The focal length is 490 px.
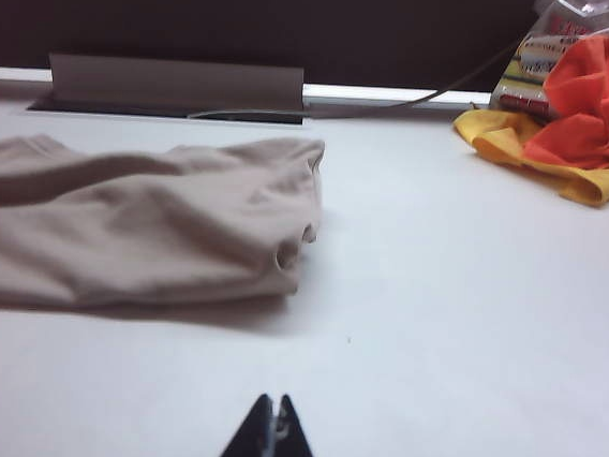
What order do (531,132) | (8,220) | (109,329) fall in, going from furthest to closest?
(531,132) → (8,220) → (109,329)

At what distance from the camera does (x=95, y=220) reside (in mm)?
401

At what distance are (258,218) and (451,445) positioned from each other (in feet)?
0.63

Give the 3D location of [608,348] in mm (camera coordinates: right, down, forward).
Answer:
(207, 81, 330)

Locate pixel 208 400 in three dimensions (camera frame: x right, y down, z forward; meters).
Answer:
(-0.054, 0.097, 0.280)

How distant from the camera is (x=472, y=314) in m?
0.35

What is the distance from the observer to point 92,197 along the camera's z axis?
422 mm

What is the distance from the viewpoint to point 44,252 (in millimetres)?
366

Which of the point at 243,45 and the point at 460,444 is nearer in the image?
the point at 460,444

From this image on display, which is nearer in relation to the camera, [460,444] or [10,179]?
[460,444]

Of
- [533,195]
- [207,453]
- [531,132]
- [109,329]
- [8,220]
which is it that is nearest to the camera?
[207,453]

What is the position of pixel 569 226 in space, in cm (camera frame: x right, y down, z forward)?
(25.7, -0.2, 46.8)

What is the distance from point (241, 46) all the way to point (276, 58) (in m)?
0.05

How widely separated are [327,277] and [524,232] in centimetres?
20.5

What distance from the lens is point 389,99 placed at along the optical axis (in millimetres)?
753

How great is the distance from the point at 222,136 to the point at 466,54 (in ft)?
1.27

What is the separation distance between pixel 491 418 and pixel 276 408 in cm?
12.2

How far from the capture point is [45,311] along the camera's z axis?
335mm

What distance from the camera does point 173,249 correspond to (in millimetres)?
365

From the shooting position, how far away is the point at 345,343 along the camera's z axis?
1.060 feet

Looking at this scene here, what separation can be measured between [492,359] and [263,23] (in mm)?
565

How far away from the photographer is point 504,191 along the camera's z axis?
0.53 meters
